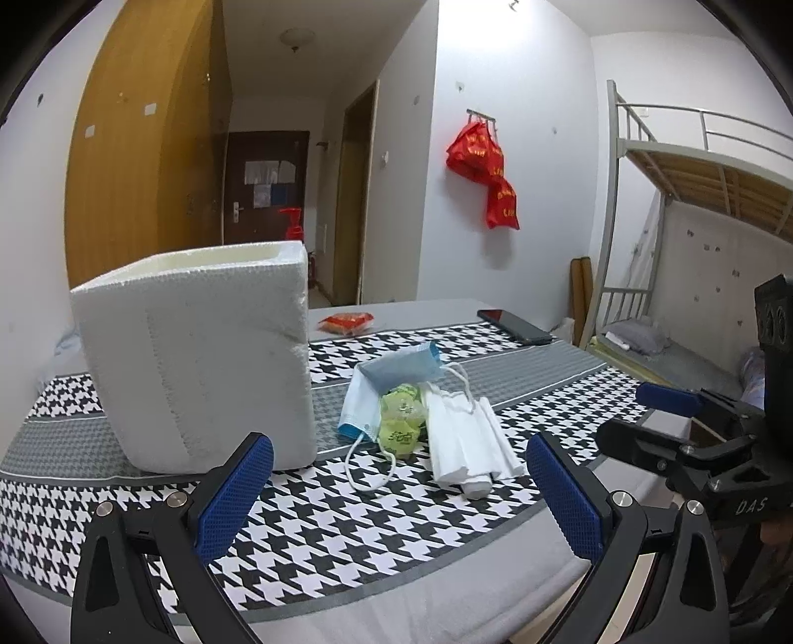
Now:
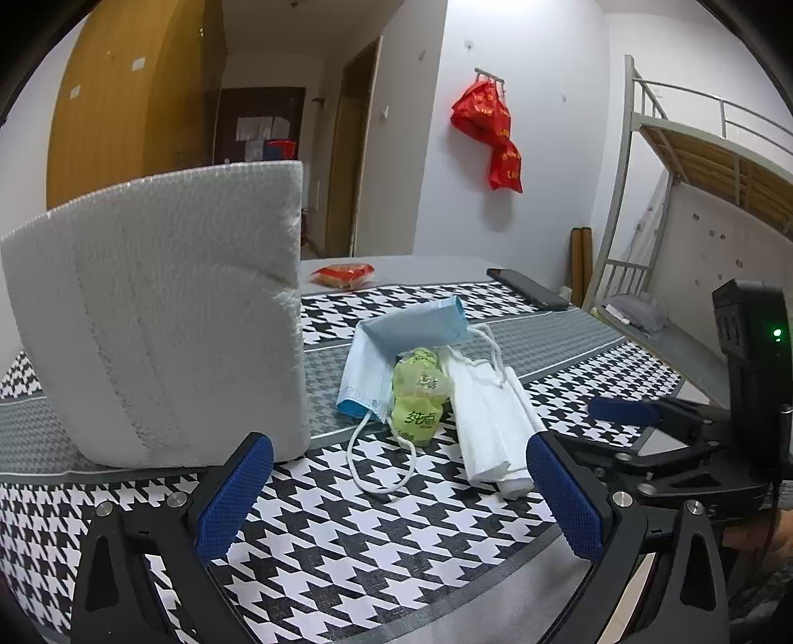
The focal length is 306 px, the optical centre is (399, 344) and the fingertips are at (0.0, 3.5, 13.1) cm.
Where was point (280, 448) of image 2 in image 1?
[293, 458]
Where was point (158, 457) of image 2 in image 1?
[197, 464]
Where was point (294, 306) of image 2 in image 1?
[304, 355]
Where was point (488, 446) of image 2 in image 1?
[452, 458]
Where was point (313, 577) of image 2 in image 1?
[314, 549]
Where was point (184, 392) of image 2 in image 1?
[224, 412]
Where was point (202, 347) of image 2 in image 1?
[240, 381]
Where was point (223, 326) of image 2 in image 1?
[256, 368]
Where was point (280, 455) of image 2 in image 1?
[293, 463]
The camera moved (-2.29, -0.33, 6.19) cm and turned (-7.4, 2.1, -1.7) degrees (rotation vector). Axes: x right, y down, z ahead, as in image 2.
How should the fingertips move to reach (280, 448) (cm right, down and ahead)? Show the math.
Match in image 1: (293, 458)
Lens distortion: too large to triangulate
Estimated depth ≈ 15.9 cm
Right of the camera ≈ -6.8 cm
Down from the camera ≈ 5.9 cm
From the fingertips = (right, down, depth) - fingertips = (-6.8, 5.9, 15.9) - (0.0, 3.5, 13.1) = (-6.8, 2.4, 2.8) cm
Between the fingers? no
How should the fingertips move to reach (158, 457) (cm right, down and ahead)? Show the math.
Match in image 1: (197, 464)
Lens distortion: significant, but it mostly cancels in the depth
With the camera's turn undone = (197, 464) rotated by (7.4, -2.1, 1.7) degrees = (186, 417)
Disparity in y = 417 - 457 = -40 px
Pixels from centre = 417 - 344 = 73 px
Depth = (focal length * move down - pixels from centre * move ahead) / disparity = (306 * (-0.33) - 73 * 6.19) / (-40) = (-100.98 - 451.87) / (-40) = -552.85 / (-40) = 13.8 cm
Right of the camera ≈ -15.2 cm
Down from the camera ≈ 7.1 cm
From the fingertips = (right, down, depth) - fingertips = (-15.2, 7.1, 13.8) - (0.0, 3.5, 13.1) = (-15.2, 3.6, 0.7) cm
Between the fingers? no
